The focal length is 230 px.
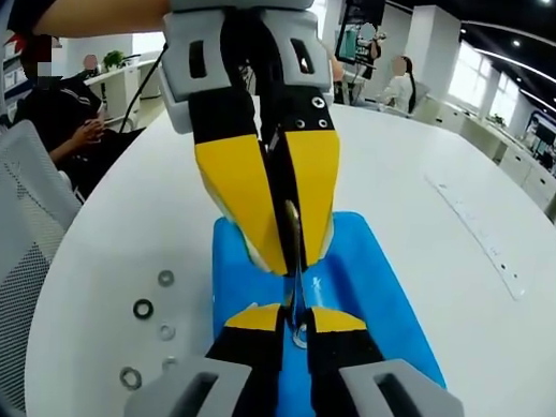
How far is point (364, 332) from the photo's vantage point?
77mm

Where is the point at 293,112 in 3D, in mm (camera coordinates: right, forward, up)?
(5, 80, 36)

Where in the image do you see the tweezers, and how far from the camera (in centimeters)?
(296, 239), 7.4 centimeters

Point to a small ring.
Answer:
(298, 336)

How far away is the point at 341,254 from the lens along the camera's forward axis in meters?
0.203

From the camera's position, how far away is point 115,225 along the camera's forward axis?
214 millimetres

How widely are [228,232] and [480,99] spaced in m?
6.039

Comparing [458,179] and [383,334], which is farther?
[458,179]

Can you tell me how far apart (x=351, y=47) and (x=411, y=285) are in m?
1.853

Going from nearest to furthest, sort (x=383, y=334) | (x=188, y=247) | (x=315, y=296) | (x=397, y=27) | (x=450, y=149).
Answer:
(x=383, y=334) < (x=315, y=296) < (x=188, y=247) < (x=450, y=149) < (x=397, y=27)

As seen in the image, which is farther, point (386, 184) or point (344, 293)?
point (386, 184)

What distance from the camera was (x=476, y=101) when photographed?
3197mm

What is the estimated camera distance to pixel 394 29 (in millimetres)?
2857

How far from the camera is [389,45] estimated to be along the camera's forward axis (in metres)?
3.083

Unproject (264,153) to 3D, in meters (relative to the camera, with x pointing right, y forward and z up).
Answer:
(-0.005, 0.074, 0.018)

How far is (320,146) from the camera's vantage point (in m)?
0.078

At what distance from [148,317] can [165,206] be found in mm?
138

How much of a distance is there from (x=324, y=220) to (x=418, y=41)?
14.862 ft

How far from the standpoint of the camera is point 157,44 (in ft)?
9.787
